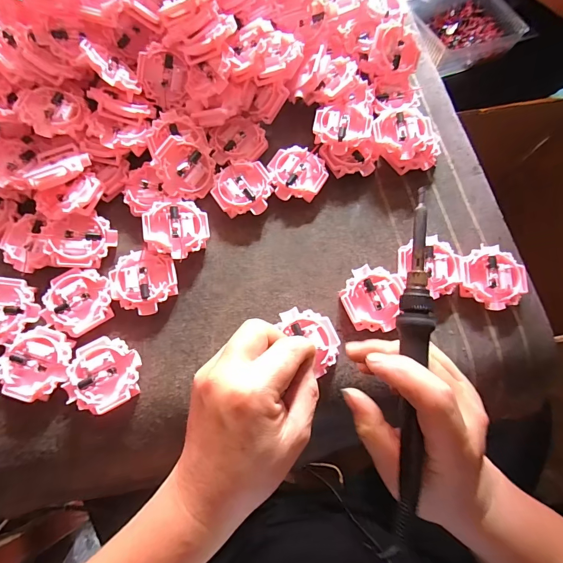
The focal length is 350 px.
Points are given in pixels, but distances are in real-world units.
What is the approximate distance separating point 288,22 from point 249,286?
0.278 meters

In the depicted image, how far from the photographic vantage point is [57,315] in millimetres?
274

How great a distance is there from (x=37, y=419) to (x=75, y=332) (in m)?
0.068

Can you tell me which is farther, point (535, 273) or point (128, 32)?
point (535, 273)

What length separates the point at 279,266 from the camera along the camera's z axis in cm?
30.4

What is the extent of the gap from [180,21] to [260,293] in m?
0.238

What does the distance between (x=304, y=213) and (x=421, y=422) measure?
19.8 centimetres

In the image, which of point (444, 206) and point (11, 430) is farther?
point (444, 206)

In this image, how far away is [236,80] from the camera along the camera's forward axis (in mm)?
320

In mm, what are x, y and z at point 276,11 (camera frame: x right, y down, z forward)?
(-4, -256, 329)

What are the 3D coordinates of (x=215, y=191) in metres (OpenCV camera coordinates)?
(-0.059, -0.081, 0.310)

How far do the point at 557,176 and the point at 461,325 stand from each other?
603 millimetres

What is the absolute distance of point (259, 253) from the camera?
0.306 meters

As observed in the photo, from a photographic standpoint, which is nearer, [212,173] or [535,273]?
[212,173]

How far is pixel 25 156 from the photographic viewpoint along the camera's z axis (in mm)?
307

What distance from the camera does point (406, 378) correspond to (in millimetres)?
190

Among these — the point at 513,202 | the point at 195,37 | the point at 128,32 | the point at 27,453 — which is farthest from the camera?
the point at 513,202

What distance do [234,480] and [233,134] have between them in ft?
0.940

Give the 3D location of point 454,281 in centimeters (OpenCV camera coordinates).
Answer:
(14.3, 0.0, 28.8)

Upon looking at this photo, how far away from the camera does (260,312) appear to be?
0.954 ft

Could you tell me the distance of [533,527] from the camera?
0.249 meters

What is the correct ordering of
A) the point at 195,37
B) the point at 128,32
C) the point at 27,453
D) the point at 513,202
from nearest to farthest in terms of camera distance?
1. the point at 27,453
2. the point at 195,37
3. the point at 128,32
4. the point at 513,202

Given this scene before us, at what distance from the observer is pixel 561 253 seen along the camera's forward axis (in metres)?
0.717
